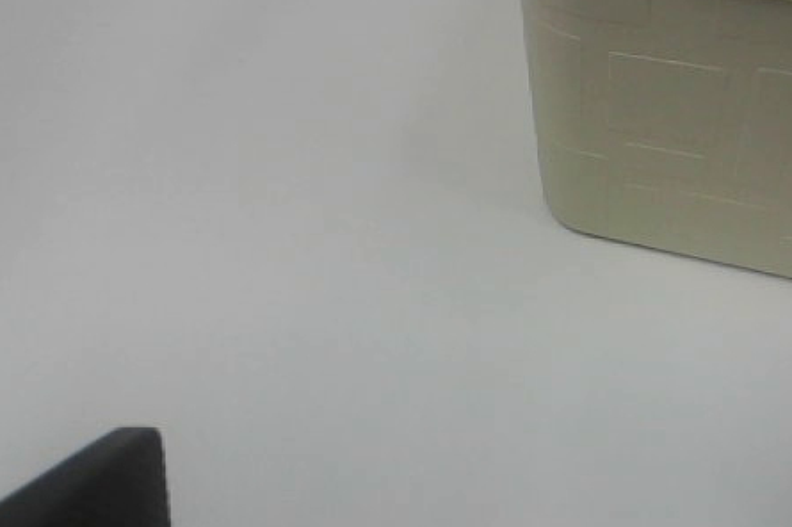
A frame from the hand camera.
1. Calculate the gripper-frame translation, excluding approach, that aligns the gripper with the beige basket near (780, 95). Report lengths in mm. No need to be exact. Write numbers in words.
One hundred sixteen millimetres right and eight millimetres up
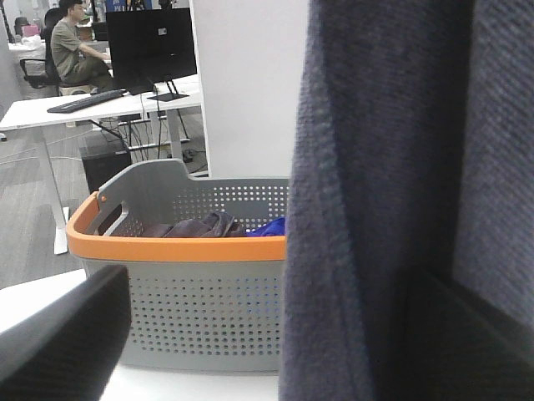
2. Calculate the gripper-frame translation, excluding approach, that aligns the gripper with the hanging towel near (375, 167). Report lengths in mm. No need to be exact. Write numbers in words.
Twenty-five millimetres right and forty-two millimetres up
